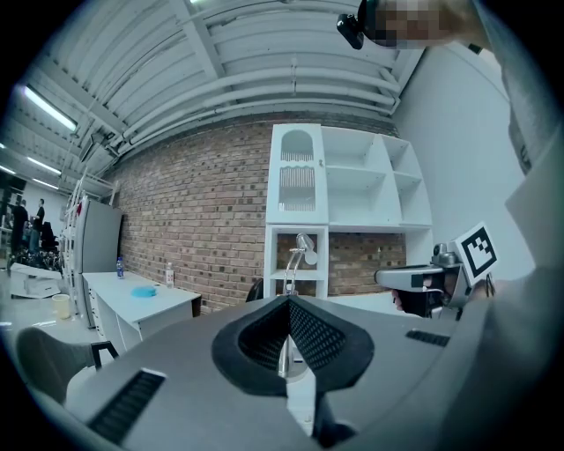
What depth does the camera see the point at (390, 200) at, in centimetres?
approx. 62.0 cm

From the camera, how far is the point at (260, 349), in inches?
approx. 2.6 in

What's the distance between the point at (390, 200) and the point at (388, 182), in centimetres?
approx. 10.7 cm

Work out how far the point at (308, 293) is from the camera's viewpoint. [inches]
approx. 33.2 in

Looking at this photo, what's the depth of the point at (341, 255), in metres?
approx. 0.872 m

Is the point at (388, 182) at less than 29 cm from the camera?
no

